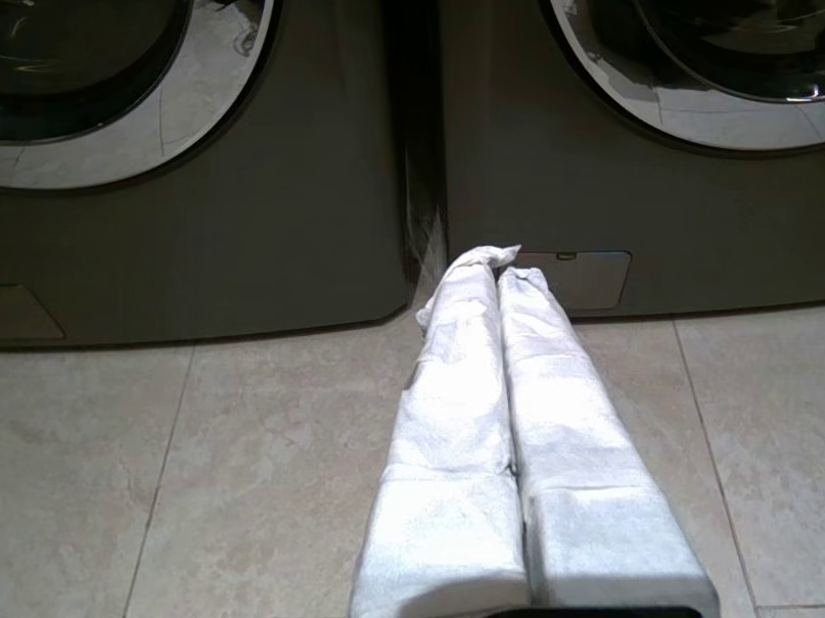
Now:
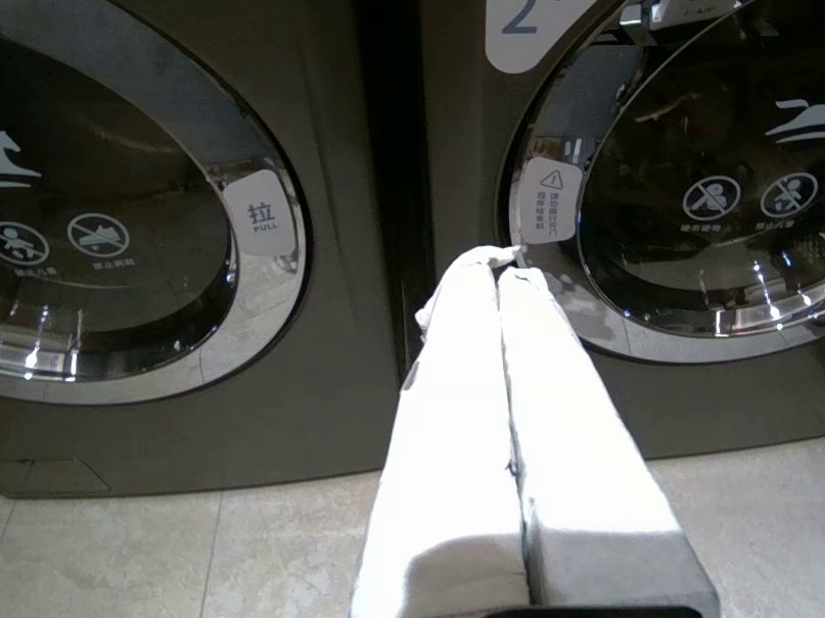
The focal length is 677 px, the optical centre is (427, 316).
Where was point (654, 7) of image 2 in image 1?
out of view
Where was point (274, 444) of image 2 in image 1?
[250, 273]
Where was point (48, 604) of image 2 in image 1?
out of view
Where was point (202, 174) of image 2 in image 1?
out of view
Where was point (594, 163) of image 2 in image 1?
out of view
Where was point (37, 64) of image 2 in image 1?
out of view
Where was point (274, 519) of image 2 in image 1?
[252, 374]
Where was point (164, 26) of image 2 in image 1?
out of view
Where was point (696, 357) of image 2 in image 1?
[754, 138]
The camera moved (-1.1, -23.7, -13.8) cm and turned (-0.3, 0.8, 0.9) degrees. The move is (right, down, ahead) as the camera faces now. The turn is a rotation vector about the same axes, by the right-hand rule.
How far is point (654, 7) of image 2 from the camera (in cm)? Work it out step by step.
Match in image 1: out of view, so can't triangulate
Depth ≈ 48.0 cm
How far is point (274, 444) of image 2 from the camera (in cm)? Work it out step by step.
Match in image 1: (250, 273)
Lens distortion: small
With the camera's turn undone = (250, 273) rotated by (0.3, -0.8, -0.9) degrees = (239, 272)
Disparity in y = 272 - 444 = -172 px
Pixels from centre = 272 - 316 = -44 px
Depth = (focal length · move down - pixels from centre · move ahead) / disparity = (677 · (-23.7) - (-44) · (-13.8)) / (-172) = (-16044.9 - 607.2) / (-172) = -16652.1 / (-172) = 96.8 cm
